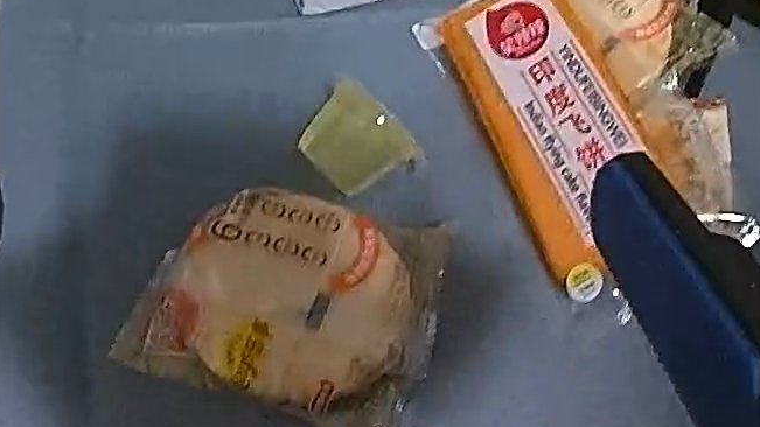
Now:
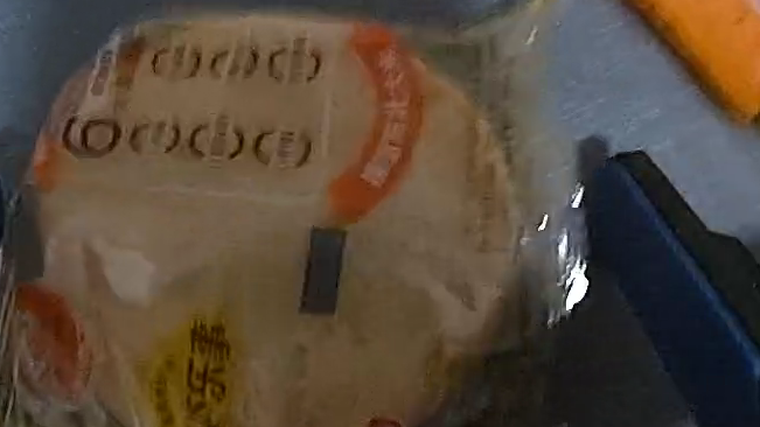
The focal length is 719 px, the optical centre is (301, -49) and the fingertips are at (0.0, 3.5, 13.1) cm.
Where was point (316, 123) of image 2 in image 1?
[331, 250]
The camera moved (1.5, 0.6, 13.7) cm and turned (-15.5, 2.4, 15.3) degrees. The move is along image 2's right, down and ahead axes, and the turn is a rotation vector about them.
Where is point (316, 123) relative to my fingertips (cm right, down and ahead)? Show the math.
Match in image 1: (331, 250)
Lens distortion: too large to triangulate
Estimated depth ≈ 10.5 cm
Right of the camera = (x − centre x) × depth ÷ focal length = (316 − 301) × 10.5 ÷ 719 = 0.2 cm
Down from the camera = (y − centre y) × depth ÷ focal length = (123 − (-49)) × 10.5 ÷ 719 = 2.5 cm
Offset = (right, down, depth) − fingertips = (0.2, 2.5, 10.5) − (0.0, 3.5, 13.1) = (0.2, -1.0, -2.6) cm
If I closed now, would that point be between the fingertips? maybe
